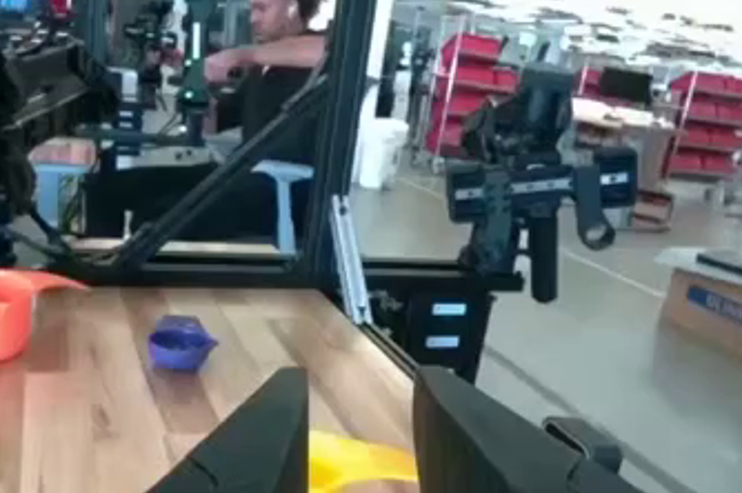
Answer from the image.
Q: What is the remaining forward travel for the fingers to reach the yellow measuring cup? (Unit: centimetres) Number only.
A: 25.8
